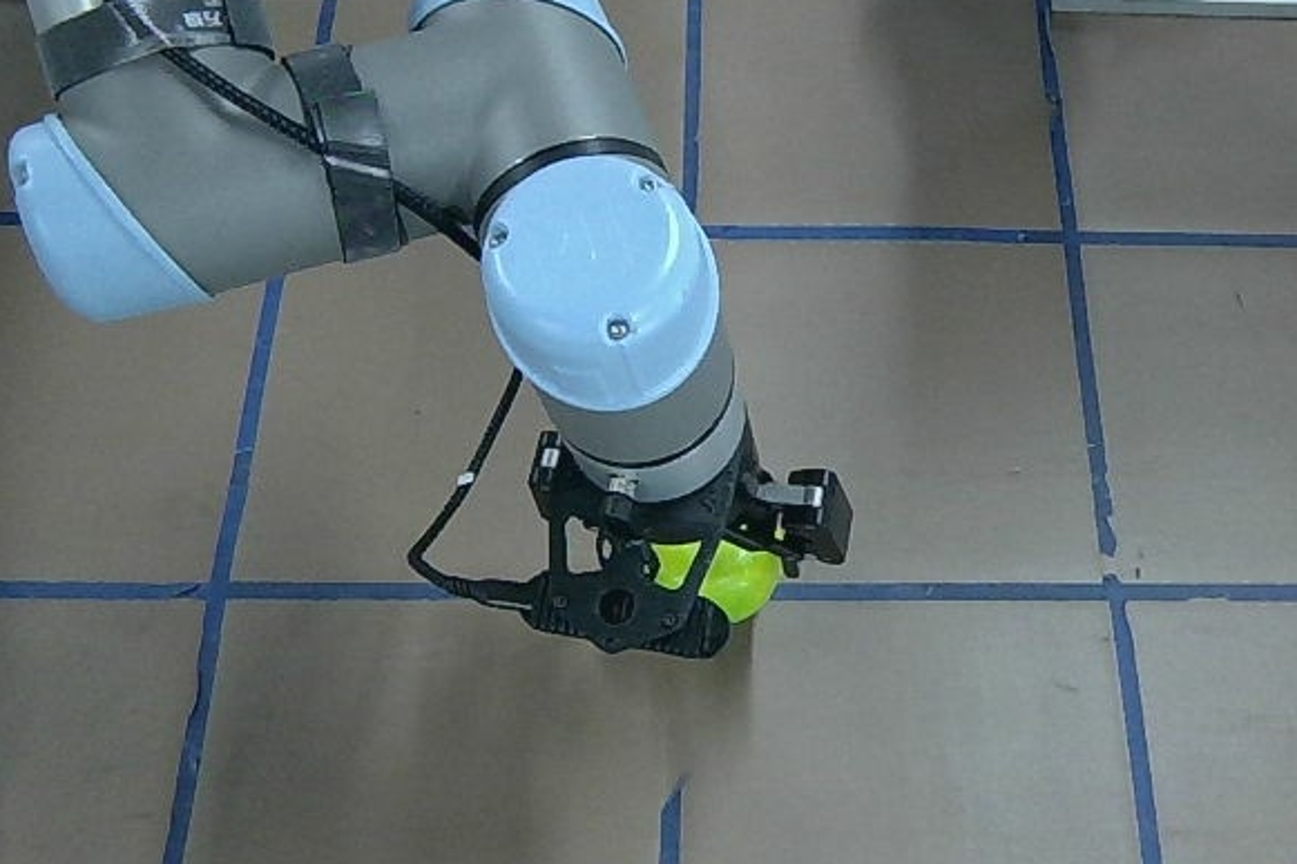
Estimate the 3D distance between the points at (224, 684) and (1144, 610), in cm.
49.4
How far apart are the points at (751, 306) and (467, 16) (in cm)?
38.7
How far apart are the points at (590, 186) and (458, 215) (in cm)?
8.6
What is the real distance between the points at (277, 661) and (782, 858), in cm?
28.7
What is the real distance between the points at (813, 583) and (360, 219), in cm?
37.9
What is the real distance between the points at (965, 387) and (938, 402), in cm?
2.2
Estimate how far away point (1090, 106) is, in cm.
103.7
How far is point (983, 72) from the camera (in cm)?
104.4
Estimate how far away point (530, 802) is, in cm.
79.4
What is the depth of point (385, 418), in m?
0.901
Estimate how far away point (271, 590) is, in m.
0.841
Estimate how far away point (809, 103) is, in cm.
103.0
